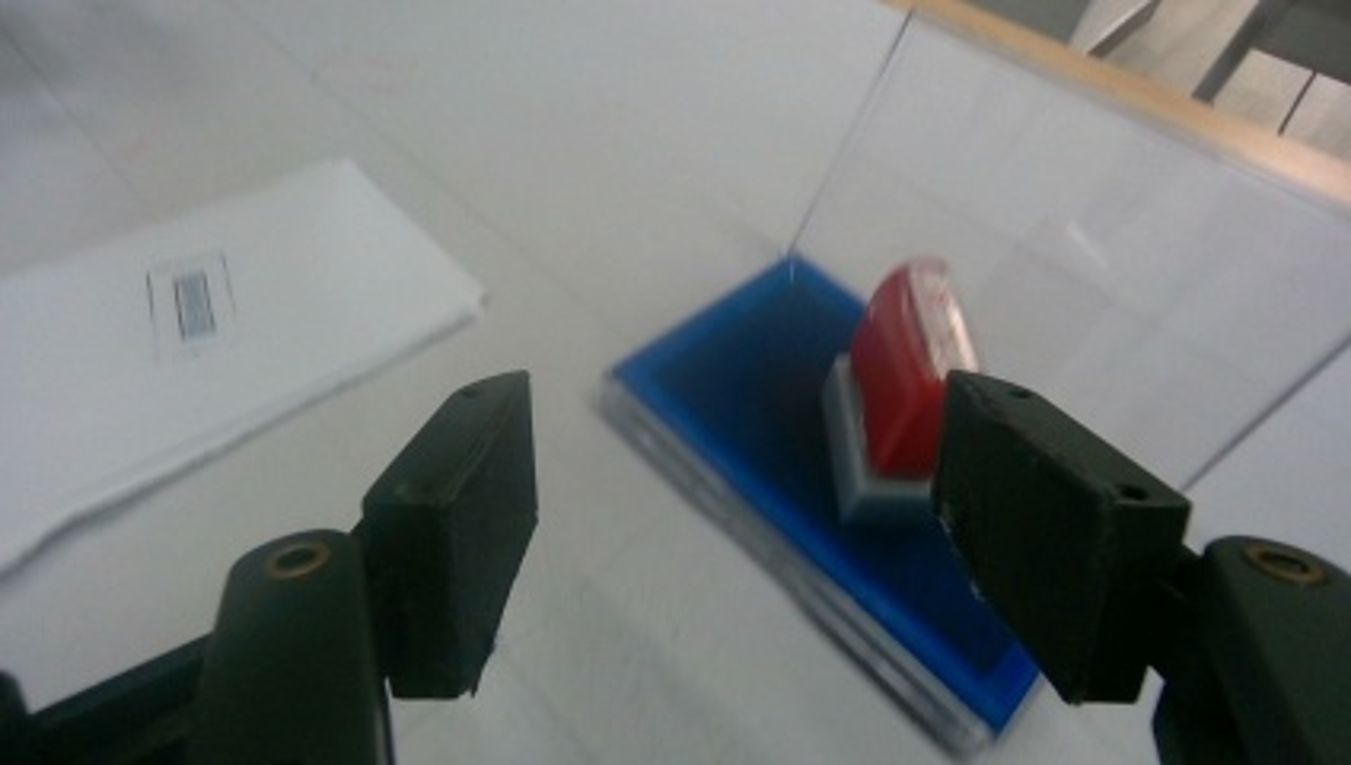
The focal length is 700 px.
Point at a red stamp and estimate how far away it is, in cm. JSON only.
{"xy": [909, 368], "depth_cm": 15.0}
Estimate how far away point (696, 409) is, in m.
0.199
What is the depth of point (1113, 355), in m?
0.217
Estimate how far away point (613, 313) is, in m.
0.240
